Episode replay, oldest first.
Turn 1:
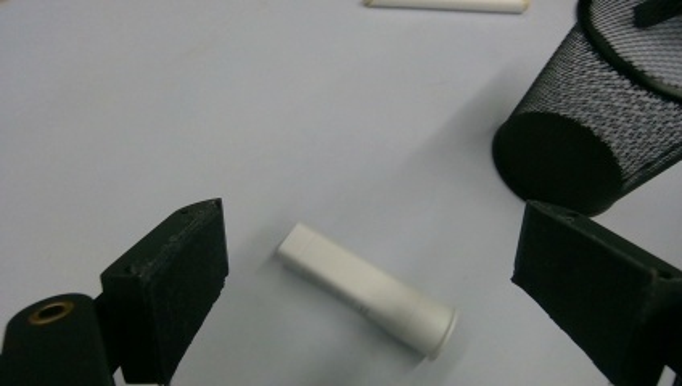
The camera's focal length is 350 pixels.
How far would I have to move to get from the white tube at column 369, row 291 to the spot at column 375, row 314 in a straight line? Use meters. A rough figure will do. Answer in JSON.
{"answer_m": 0.01}
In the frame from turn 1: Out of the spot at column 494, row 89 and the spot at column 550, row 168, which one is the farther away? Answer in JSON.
{"answer": "spot at column 494, row 89"}
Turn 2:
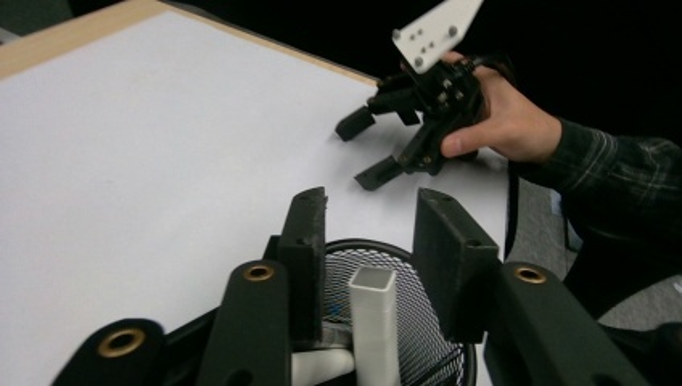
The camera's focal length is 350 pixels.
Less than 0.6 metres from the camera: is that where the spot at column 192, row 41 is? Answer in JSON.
{"answer": true}
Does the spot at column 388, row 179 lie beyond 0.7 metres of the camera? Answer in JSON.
{"answer": false}
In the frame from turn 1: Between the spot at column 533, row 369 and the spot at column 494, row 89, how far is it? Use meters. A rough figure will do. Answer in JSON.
{"answer_m": 0.19}
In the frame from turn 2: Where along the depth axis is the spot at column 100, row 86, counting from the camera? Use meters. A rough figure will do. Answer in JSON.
{"answer_m": 0.37}
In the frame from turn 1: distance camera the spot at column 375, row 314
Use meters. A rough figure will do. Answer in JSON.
{"answer_m": 0.16}
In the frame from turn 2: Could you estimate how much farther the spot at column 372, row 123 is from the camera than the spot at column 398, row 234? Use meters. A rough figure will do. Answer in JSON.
{"answer_m": 0.06}
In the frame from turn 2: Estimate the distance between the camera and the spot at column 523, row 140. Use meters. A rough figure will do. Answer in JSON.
{"answer_m": 0.31}
